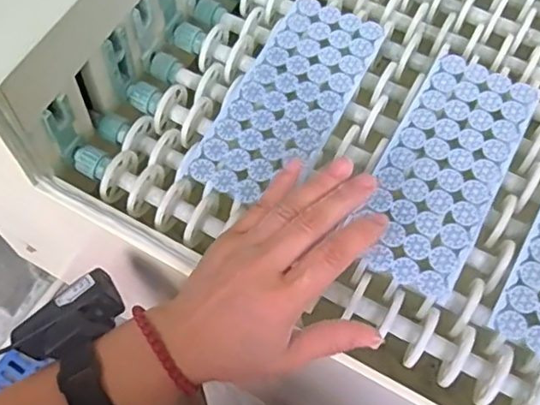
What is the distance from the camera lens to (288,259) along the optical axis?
1.096 ft

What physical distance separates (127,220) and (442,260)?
0.699ft

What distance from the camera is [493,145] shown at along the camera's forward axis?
43.7 centimetres

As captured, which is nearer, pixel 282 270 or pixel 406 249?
pixel 282 270

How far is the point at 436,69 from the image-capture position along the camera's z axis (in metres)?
0.469

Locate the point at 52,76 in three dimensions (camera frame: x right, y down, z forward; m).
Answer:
(-0.140, -0.081, 0.377)

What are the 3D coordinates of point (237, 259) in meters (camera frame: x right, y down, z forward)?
(-0.019, 0.033, 0.340)

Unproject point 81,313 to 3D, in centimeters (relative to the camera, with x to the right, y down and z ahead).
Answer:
(-11.8, 7.0, 36.5)

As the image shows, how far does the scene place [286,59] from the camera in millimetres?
467

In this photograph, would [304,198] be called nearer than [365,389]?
Yes

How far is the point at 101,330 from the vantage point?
1.180ft

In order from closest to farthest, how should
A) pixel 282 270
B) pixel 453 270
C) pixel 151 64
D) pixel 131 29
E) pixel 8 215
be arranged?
1. pixel 282 270
2. pixel 453 270
3. pixel 131 29
4. pixel 151 64
5. pixel 8 215

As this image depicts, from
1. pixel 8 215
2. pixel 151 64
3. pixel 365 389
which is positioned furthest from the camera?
pixel 365 389

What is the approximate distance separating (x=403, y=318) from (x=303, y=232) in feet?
0.348

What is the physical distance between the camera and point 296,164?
37.6cm

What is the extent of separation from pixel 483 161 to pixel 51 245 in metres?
0.443

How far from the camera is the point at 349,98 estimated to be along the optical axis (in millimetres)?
452

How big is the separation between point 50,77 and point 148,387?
204 millimetres

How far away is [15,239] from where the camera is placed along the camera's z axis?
610 mm

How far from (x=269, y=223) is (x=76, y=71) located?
17.1 cm

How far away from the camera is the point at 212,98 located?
0.475 meters

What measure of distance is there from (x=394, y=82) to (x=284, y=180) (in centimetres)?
16.8

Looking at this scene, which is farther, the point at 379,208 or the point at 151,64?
the point at 151,64
